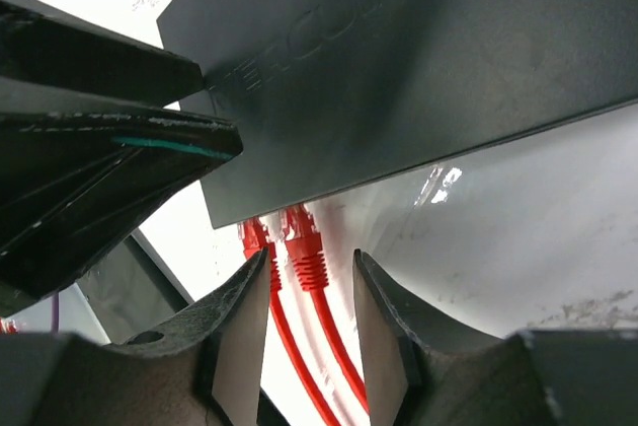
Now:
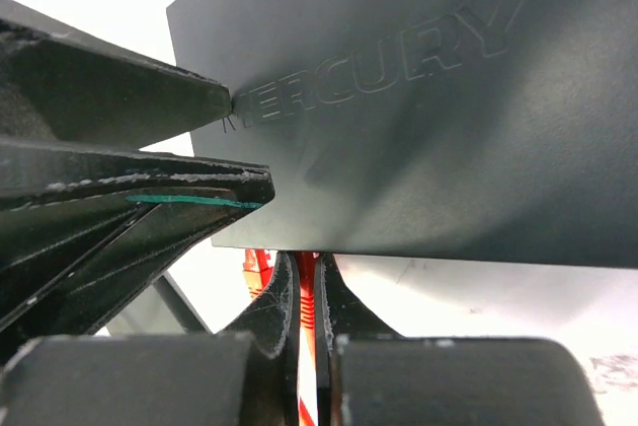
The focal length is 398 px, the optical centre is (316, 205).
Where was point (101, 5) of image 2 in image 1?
[106, 16]
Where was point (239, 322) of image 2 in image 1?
on the gripper
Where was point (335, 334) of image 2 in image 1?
on the gripper
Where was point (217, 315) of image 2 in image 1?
hidden
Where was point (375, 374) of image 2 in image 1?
on the gripper
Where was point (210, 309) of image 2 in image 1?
hidden
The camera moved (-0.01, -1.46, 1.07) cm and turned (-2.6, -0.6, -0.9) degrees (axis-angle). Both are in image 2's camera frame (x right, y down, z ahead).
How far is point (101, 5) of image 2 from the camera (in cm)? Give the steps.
In image 1: (106, 16)
Lens distortion: small
Without the rotation = (106, 16) rotated by (2.6, 0.6, 0.9) degrees = (110, -9)
Shift in y = -9 - 5 = -14 px
Pixels from centre = -9 - 205 = -214 px
Depth = (focal length * move down - pixels from centre * move ahead) / shift = (398 * (-1.46) - (-214) * 1.07) / (-14) = (-581.08 - (-228.98)) / (-14) = -352.1 / (-14) = 25.2 cm
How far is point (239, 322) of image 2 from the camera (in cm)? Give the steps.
In image 1: it moves with the camera, so can't triangulate
Depth by eye ~ 8.4 cm
